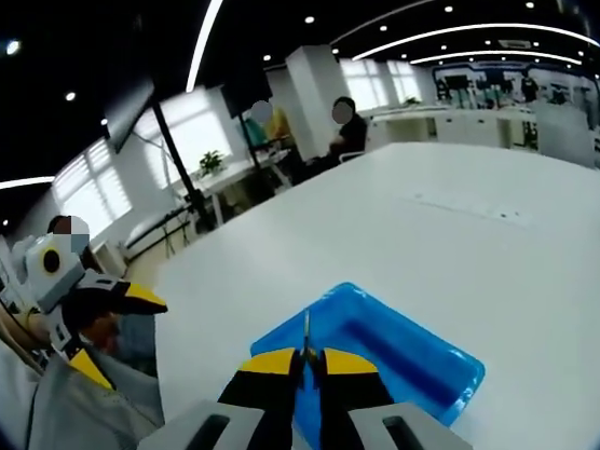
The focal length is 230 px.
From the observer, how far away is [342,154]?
1.981m

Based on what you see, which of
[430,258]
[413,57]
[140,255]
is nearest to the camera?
[430,258]

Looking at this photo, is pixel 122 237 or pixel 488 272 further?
pixel 122 237

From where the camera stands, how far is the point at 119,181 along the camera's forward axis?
3073 mm

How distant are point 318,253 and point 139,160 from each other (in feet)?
13.702

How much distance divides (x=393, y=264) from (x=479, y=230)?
16.9 cm

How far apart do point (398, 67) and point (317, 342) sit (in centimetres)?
675.7

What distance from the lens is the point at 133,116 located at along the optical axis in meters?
0.582

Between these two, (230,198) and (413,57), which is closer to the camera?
(230,198)

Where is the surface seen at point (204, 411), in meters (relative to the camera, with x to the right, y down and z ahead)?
(-0.028, 0.053, 0.045)

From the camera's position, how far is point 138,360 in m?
0.591

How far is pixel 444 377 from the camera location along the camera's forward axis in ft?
0.420

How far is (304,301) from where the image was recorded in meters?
0.300

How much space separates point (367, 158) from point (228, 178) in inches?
57.96

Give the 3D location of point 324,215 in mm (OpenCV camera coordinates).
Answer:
(56, -22, 525)

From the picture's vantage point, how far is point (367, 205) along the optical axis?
499mm

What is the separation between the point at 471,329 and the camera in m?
0.168
